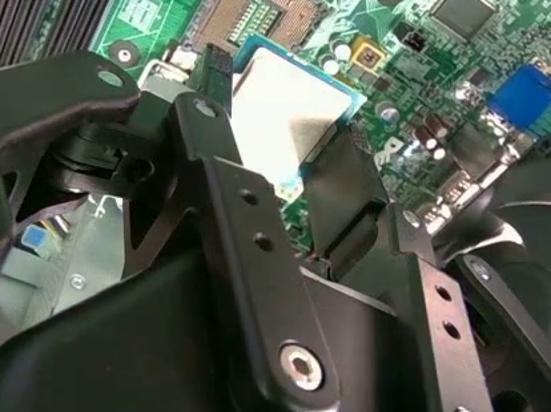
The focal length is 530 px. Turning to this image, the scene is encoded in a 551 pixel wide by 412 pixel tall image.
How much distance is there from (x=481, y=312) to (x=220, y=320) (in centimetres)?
7.7

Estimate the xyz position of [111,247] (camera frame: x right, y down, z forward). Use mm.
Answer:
(-67, 17, 211)

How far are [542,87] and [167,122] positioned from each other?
165mm

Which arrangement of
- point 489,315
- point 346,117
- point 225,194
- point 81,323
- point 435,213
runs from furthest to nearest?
1. point 435,213
2. point 346,117
3. point 489,315
4. point 225,194
5. point 81,323

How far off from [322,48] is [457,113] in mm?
69

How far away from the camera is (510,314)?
0.123m

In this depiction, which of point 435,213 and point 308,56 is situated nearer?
point 308,56

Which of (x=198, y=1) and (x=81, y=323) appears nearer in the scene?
(x=81, y=323)

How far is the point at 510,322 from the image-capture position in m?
0.121

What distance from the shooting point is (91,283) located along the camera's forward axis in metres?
0.192

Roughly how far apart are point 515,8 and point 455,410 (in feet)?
0.593

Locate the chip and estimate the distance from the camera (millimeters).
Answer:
[286, 110], 155 millimeters

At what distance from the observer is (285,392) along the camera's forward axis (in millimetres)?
62

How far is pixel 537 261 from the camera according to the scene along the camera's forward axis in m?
0.181

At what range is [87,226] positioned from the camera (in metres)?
0.211

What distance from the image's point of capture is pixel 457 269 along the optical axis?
0.131 metres

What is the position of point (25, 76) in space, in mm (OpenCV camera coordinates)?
(-45, -23, 91)

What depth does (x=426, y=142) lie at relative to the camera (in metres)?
0.229

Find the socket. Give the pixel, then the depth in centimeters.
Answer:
(252,11), 19.7 centimeters
